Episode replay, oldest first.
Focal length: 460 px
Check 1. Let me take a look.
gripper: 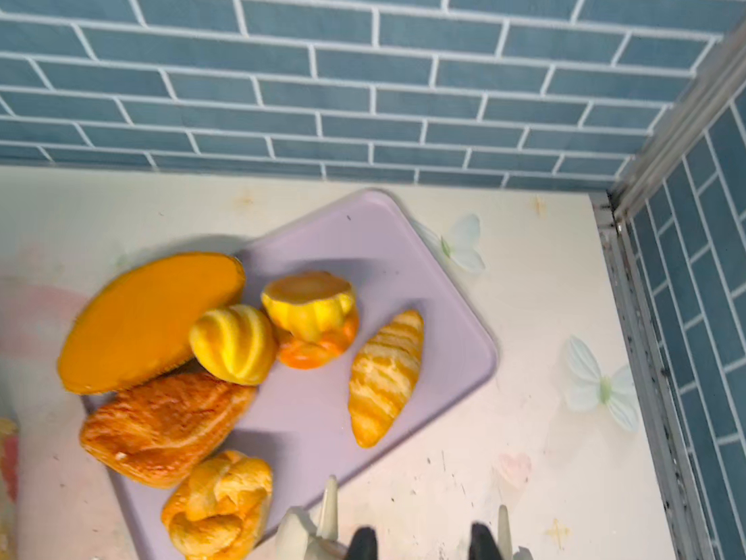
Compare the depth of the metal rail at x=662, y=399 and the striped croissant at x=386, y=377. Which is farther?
The metal rail.
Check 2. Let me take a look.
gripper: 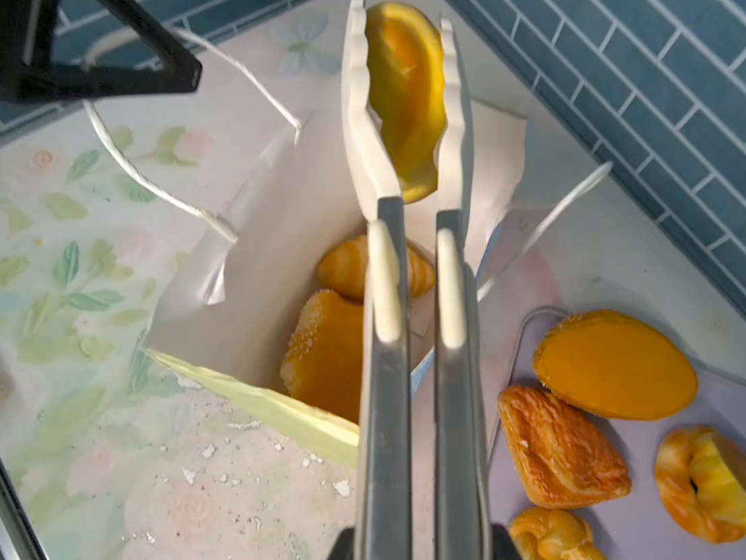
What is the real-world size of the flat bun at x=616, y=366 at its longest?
6.6 inches.
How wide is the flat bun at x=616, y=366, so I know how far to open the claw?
3.9 inches.
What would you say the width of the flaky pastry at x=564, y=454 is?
3.4 inches.
